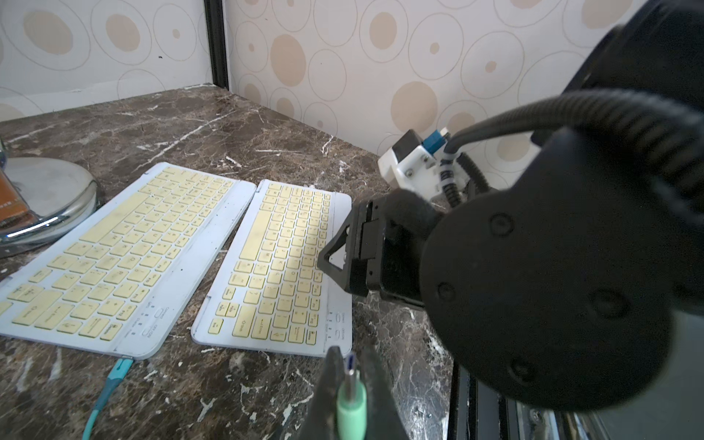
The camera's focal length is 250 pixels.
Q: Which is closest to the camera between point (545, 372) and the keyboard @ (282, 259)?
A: point (545, 372)
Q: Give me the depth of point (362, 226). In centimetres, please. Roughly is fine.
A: 18
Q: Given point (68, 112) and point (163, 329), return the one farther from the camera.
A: point (68, 112)
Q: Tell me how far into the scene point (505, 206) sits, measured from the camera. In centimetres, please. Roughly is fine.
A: 7
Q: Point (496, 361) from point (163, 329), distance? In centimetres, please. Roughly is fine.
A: 26
